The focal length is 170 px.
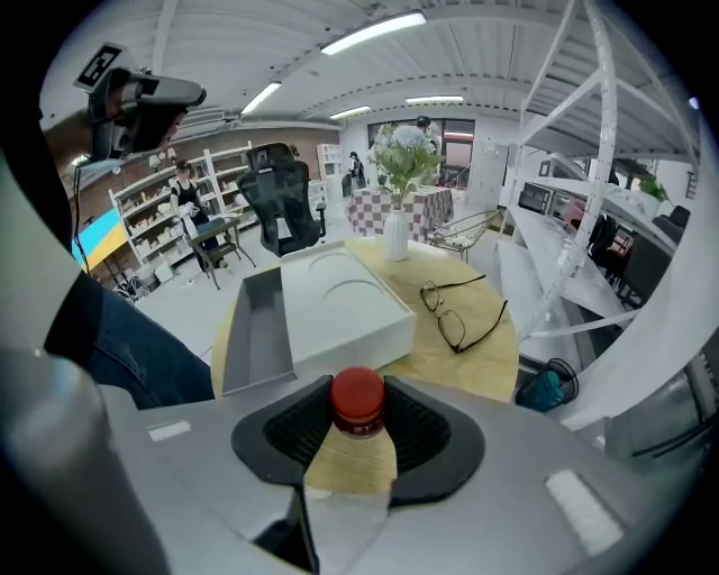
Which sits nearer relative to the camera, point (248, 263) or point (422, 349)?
point (422, 349)

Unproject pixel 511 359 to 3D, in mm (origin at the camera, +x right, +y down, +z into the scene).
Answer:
(233, 103, 197)

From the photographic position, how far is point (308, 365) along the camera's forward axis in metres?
0.160

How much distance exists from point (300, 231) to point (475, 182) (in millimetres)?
4882

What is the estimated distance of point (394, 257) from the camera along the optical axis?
421mm

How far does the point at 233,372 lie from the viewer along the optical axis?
0.576 ft

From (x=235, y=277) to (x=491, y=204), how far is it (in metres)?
5.848

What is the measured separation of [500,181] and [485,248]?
10.077ft

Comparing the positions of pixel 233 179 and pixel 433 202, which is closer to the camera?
pixel 433 202

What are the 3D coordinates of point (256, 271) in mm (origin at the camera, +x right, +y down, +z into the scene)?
(-1277, -269, 1937)

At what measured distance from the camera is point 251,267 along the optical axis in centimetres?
204.0

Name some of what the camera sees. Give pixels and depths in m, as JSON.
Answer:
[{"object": "small bottle", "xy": [356, 394], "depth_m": 0.090}]

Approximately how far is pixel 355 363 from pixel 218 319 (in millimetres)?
1816

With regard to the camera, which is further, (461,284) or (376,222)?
(376,222)

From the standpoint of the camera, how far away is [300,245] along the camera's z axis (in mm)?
1305

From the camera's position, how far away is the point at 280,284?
0.336 meters

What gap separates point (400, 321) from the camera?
187 mm

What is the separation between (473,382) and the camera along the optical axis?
188 millimetres
